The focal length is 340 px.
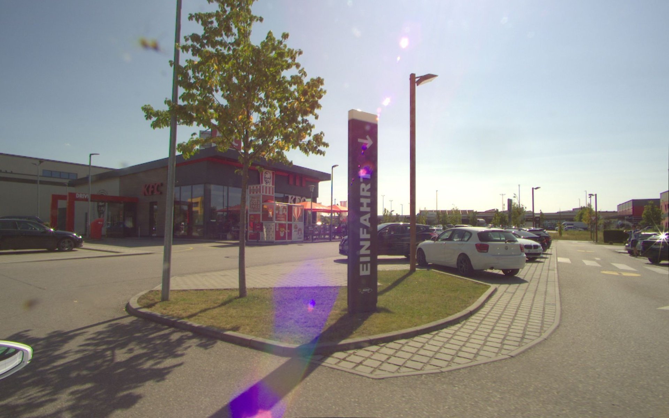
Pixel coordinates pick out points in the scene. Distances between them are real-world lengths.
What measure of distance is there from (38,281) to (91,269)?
2.13 metres

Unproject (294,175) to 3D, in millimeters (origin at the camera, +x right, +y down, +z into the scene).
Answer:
(-4012, -3813, 34191)

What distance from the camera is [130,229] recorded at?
99.1 ft

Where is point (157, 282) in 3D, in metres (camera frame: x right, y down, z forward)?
(-4.34, 1.58, 8.38)

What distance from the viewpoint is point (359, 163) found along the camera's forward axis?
524 cm

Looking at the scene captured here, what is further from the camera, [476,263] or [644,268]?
[644,268]

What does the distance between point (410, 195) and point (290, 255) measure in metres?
7.88

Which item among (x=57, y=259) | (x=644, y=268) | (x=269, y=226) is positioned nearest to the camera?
(x=57, y=259)

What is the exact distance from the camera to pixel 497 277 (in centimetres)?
1021

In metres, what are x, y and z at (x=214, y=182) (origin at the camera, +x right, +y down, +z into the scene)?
(-9.18, -2.43, 26.02)

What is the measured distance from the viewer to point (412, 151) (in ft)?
34.3

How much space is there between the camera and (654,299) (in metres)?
7.42

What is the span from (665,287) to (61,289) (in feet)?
48.1

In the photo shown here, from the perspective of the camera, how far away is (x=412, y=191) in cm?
1044

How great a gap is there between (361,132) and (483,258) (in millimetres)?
6196

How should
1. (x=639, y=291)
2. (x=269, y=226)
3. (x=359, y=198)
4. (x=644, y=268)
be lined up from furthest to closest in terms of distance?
1. (x=269, y=226)
2. (x=644, y=268)
3. (x=639, y=291)
4. (x=359, y=198)

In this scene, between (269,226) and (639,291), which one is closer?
(639,291)

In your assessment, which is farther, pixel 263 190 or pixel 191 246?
pixel 263 190

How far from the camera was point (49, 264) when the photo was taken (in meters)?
10.8

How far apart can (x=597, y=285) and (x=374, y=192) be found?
767 cm

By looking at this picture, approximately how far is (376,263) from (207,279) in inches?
217

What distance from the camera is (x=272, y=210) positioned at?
73.2 ft

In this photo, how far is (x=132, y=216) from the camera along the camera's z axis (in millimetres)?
31141
